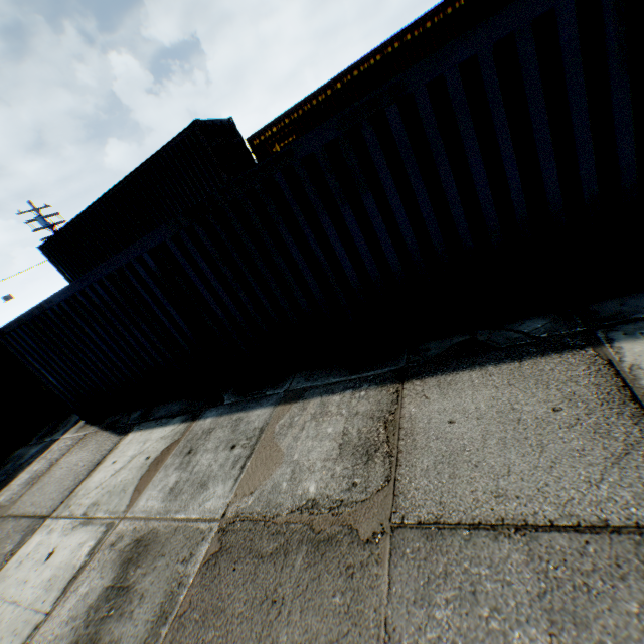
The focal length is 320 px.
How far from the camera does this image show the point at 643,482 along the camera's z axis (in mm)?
2117

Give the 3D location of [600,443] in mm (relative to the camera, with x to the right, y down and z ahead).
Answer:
(2099, 915, 2430)

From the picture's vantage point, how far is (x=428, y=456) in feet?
9.89

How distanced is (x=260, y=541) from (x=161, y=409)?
4826 millimetres

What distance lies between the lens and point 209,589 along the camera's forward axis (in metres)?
2.93

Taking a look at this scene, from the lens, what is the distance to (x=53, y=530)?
4.95m

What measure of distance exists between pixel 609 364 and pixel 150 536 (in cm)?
523

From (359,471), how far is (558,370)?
2179mm

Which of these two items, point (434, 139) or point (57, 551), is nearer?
point (434, 139)

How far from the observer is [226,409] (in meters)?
5.59

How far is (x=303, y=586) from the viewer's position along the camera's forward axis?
2572 mm

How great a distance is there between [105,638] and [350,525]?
8.44 ft

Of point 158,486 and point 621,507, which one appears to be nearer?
point 621,507

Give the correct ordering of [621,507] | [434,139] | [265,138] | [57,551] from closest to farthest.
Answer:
[621,507] < [434,139] < [57,551] < [265,138]

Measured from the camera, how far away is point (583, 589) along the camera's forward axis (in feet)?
6.06

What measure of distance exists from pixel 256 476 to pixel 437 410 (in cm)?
226

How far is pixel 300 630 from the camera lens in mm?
2328

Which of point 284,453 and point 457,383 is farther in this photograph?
point 284,453

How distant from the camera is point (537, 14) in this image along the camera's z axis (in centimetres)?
267

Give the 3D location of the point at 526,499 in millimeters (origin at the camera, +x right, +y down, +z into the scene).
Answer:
(1493, 1295, 2348)

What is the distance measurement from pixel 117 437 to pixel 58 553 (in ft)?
8.60

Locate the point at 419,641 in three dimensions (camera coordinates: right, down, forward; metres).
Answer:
(0.60, 1.97, 1.99)

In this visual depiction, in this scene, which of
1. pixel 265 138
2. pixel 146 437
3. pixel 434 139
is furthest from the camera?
pixel 265 138
